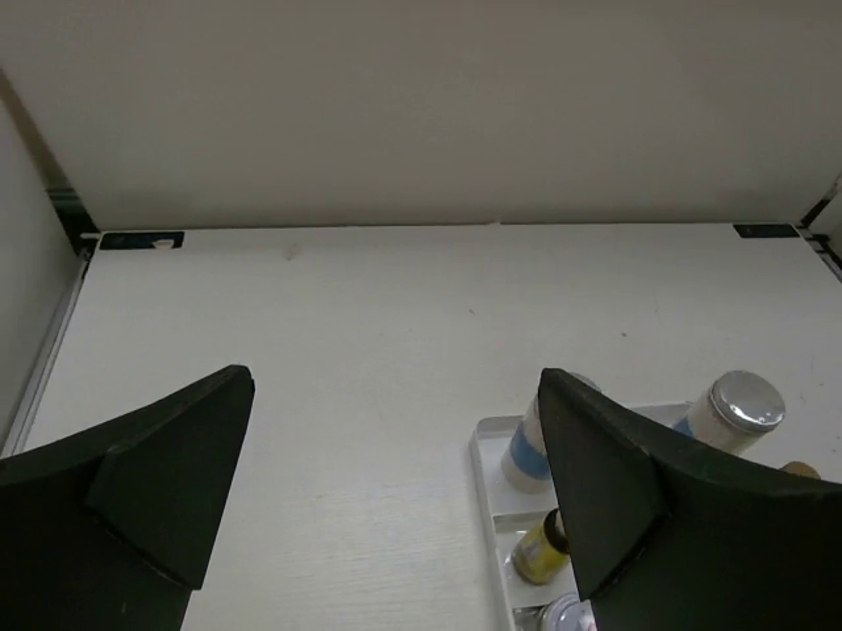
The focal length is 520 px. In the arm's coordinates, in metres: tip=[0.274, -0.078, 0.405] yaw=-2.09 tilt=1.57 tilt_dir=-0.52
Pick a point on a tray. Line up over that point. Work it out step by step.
Tray: pixel (490, 488)
Spot straight below the gripper: (358, 619)
Error right in the picture ≈ 0.127 m
Error up in the picture ≈ 0.123 m
Picture right, in the arm's axes = (cos(yaw), sin(yaw)) = (cos(-2.09), sin(-2.09)) = (-0.496, -0.868)
Picture up, in the arm's axes = (-sin(yaw), cos(yaw)) = (0.868, -0.496)
Move = error right × picture right + error up × picture up = 0.127 × (-0.496, -0.868) + 0.123 × (0.868, -0.496) = (0.044, -0.171) m
New position = tip + move = (0.274, -0.078) + (0.044, -0.171) = (0.318, -0.249) m
Length of the move = √(0.044² + (-0.171)²) = 0.177 m
Already lined up (within 0.02 m)? 0.177 ≥ 0.02, so no
